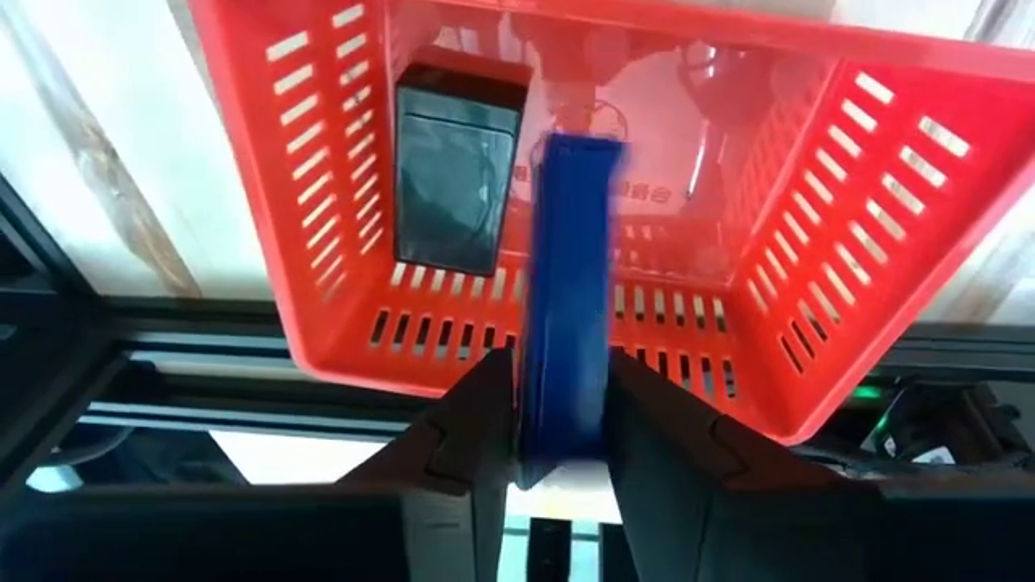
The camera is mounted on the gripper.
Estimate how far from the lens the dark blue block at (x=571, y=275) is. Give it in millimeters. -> About 89 mm from the camera.
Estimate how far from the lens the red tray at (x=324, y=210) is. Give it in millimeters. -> About 143 mm from the camera.
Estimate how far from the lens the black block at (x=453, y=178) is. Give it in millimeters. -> About 151 mm from the camera.
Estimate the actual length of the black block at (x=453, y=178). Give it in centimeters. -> I'd put the black block at (x=453, y=178) at 6 cm.
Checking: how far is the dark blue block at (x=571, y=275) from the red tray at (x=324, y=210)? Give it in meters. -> Straight line: 0.08 m.
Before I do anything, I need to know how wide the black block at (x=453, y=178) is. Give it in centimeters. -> Best guess: 3 cm.
